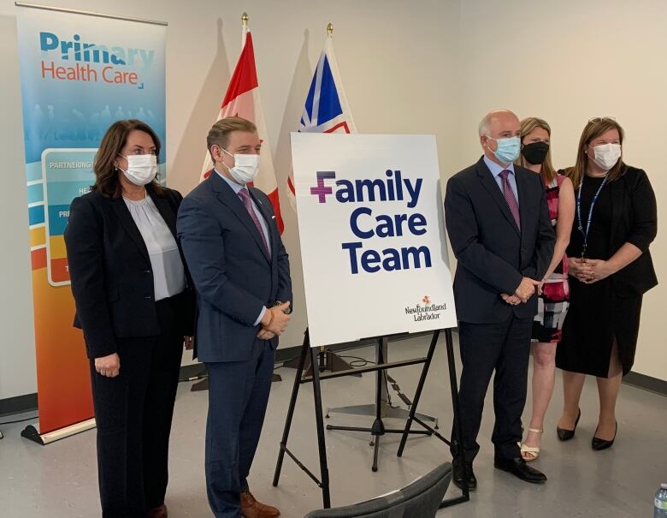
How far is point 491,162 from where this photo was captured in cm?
298

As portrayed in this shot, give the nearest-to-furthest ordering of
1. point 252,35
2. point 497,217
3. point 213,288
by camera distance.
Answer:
point 213,288, point 497,217, point 252,35

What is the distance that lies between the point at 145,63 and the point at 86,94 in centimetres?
40

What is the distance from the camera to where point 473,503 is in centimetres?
299

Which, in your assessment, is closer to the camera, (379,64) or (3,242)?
(3,242)

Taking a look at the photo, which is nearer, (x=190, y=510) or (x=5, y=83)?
(x=190, y=510)

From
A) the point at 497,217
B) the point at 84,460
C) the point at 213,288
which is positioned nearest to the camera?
the point at 213,288

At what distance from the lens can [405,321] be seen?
286 centimetres

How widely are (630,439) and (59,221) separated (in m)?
3.37

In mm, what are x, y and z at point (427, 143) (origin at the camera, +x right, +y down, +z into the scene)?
(424, -518, 2992)

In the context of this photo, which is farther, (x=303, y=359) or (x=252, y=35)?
(x=252, y=35)

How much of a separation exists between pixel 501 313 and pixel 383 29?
3.33 m

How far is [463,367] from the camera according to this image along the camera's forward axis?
10.1ft

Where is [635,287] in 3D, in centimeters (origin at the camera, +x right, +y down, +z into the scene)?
(158, 15, 349)

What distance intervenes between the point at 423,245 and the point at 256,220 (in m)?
0.79

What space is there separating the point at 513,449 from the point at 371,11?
3689mm

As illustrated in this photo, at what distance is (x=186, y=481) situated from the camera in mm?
3184

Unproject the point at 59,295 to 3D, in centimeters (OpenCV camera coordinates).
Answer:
(-150, 20, 365)

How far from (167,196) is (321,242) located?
0.65 meters

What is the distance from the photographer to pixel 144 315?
2.47 metres

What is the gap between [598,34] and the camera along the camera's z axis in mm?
4750

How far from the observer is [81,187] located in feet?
12.0

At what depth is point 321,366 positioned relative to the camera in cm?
475
